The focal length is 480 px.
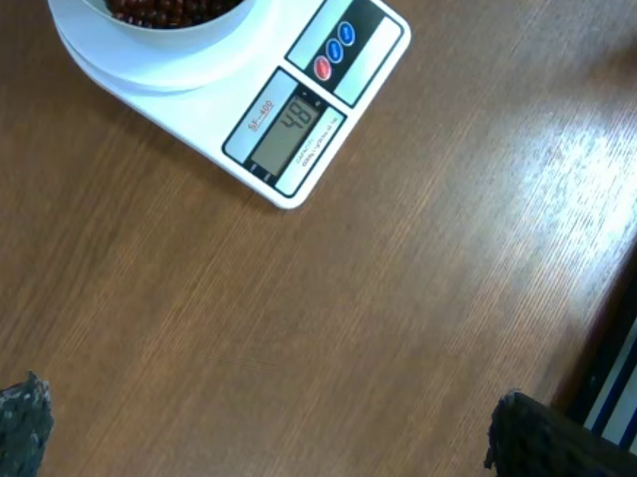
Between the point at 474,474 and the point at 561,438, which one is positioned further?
the point at 474,474

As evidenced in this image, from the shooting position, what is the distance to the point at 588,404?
32.4 centimetres

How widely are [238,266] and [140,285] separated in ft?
0.215

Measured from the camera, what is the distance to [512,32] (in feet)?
1.167

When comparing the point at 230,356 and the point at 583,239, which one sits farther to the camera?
the point at 583,239

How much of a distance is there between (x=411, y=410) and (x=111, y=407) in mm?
197

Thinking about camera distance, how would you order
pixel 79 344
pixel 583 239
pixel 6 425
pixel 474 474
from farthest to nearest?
pixel 583 239 → pixel 474 474 → pixel 79 344 → pixel 6 425

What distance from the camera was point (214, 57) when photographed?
0.285 meters

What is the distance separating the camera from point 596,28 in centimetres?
36.5

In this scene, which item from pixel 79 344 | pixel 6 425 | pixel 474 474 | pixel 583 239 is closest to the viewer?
pixel 6 425

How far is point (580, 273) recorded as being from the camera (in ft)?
1.138

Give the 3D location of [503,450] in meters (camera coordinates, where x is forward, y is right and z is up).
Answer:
(0.100, 0.038, -0.044)

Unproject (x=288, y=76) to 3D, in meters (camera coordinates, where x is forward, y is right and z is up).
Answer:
(0.308, -0.020, 0.105)

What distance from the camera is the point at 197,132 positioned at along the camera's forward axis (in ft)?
0.970

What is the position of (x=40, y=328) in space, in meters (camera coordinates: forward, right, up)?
(0.292, -0.181, -0.059)

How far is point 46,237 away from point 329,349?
0.663 feet

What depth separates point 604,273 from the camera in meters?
0.350

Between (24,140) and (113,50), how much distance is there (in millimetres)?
92

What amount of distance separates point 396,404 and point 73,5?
0.324 m

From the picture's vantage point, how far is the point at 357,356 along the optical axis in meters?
0.319

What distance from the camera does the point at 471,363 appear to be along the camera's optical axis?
0.330 metres

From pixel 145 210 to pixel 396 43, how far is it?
0.203 metres

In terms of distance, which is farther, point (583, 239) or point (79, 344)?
point (583, 239)
